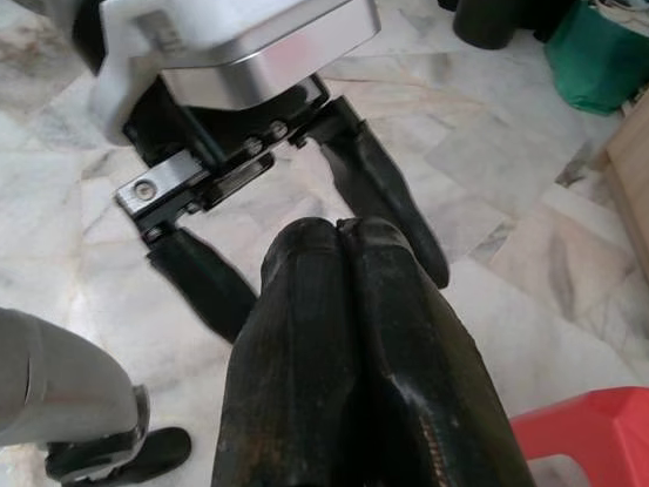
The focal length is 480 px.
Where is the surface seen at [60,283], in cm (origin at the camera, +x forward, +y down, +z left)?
(94.3, 8.0, 52.9)

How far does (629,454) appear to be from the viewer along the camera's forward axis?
46.4 centimetres

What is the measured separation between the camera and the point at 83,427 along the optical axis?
388 millimetres

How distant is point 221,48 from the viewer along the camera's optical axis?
8.4 centimetres

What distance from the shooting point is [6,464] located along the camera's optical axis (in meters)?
0.750

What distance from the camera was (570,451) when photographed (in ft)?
1.761

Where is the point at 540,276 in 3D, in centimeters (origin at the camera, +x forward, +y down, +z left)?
(111.6, 7.7, -51.1)

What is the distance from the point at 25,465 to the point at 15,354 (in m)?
0.595

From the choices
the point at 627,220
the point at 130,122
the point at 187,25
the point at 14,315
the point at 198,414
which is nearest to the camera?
the point at 187,25

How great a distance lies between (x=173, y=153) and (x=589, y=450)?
1.816 ft

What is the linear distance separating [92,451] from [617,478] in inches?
19.90

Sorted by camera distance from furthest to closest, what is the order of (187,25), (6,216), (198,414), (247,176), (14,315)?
(6,216)
(198,414)
(14,315)
(247,176)
(187,25)

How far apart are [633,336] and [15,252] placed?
1.344 meters

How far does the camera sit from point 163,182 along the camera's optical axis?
137 millimetres

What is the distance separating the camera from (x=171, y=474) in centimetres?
77.5

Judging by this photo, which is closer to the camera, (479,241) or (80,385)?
(80,385)

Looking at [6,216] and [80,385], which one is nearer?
[80,385]

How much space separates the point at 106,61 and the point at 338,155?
8.4cm

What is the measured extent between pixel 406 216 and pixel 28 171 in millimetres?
1182

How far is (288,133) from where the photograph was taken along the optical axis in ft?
0.493

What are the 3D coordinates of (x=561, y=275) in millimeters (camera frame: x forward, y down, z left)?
(1127, 76, -567)

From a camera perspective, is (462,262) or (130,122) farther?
(462,262)

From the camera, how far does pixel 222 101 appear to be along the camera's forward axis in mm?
95
